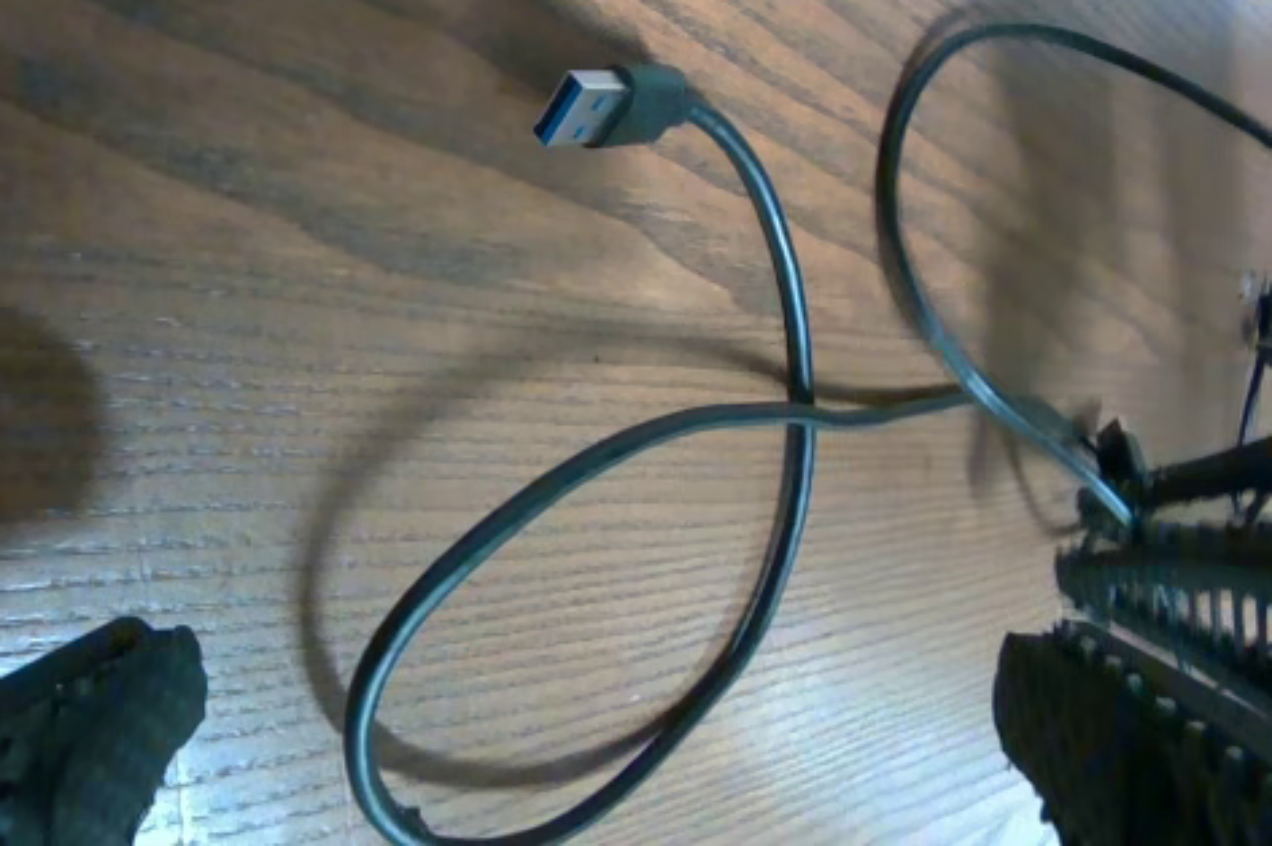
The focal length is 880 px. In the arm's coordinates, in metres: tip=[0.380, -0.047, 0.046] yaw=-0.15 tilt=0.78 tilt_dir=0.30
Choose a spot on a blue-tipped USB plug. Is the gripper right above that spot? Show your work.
Blue-tipped USB plug: pixel (613, 106)
Where the gripper would land: (356, 536)
Gap right in the picture ≈ 0.042 m
Gap up in the picture ≈ 0.069 m
Picture right, in the arm's axes = (cos(yaw), sin(yaw)) = (cos(-0.15), sin(-0.15)) = (0.989, -0.149)
Picture up, in the arm's axes = (-sin(yaw), cos(yaw)) = (0.149, 0.989)
Move = gap right × picture right + gap up × picture up = 0.042 × (0.989, -0.149) + 0.069 × (0.149, 0.989) = (0.052, 0.062) m
New position = tip + move = (0.380, -0.047) + (0.052, 0.062) = (0.432, 0.015) m
Length of the move = √(0.052² + 0.062²) = 0.081 m
Lined up (within 0.02 m)? 0.081 ≥ 0.02, so no
